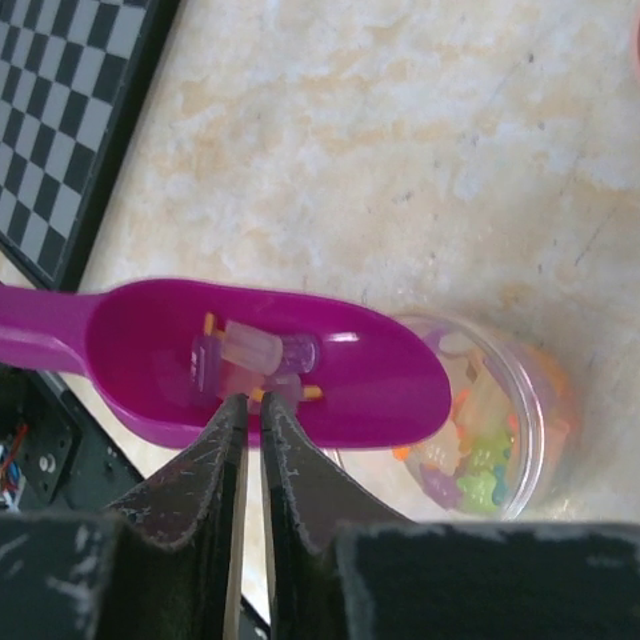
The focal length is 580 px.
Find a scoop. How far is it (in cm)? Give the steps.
Position in the image: (114, 336)
Edge pixels: (149, 441), (154, 278)
Apparent size = sqrt((154 - 149)^2 + (441 - 278)^2) = 163 px
Actual size: about 5.2 cm
Depth = focal length * actual size / apparent size = 580 * 5.2 / 163 = 18.5 cm
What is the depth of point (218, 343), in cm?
18.2
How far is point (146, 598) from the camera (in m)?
0.046
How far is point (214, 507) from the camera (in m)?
0.080
